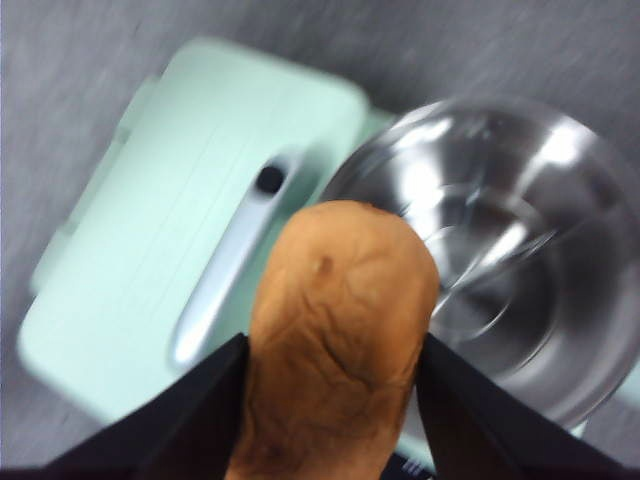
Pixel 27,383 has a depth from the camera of 16 in.
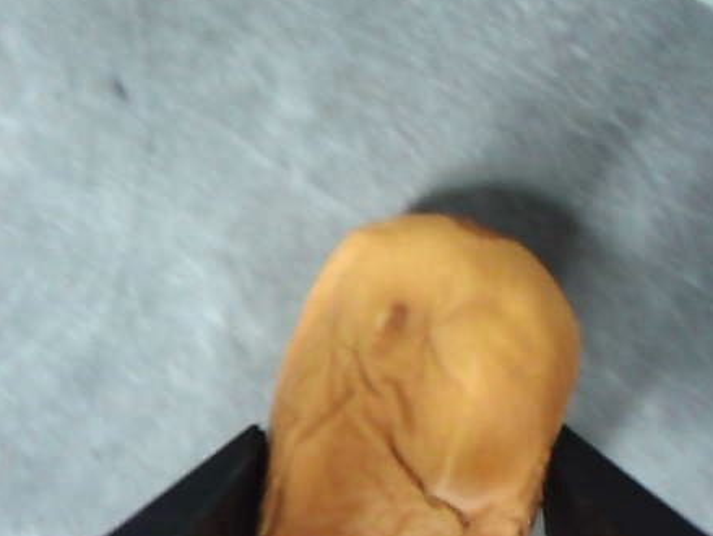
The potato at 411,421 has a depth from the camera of 4 in.
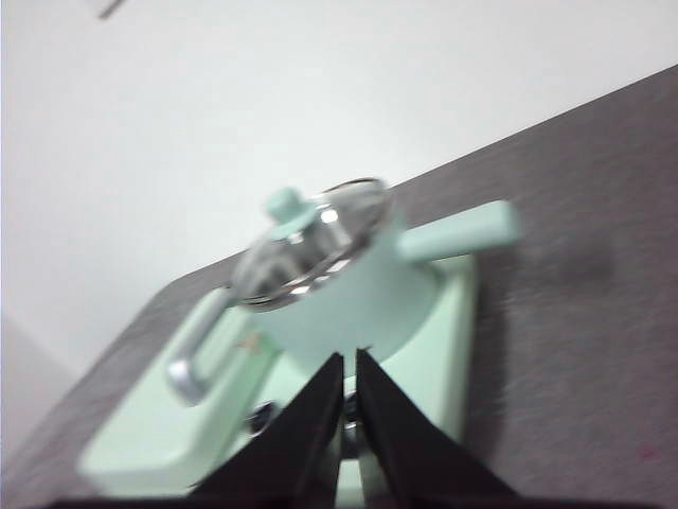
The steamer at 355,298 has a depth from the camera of 13 in.
